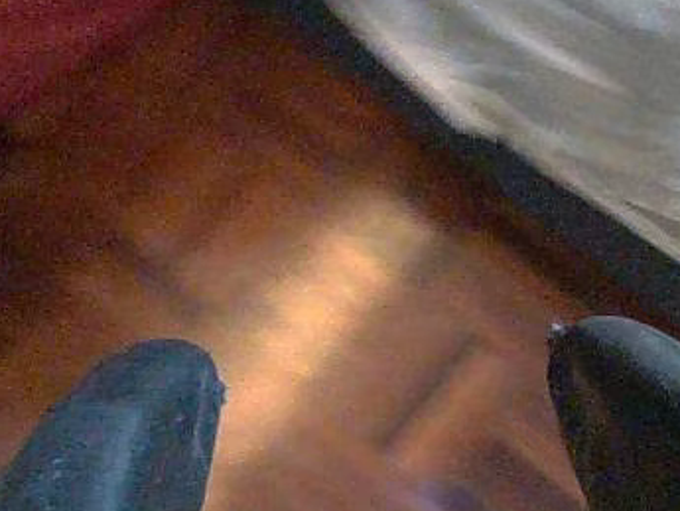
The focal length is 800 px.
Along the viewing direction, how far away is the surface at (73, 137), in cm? Depth: 85.8 cm.
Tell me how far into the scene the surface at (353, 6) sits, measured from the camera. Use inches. The depth is 19.4 in.
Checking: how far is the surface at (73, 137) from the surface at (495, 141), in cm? Looks like 52.2 cm.
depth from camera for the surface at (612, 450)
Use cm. Approximately 8.5 cm.
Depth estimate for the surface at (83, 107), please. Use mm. It's 859 mm away.
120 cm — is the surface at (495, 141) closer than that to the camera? Yes.
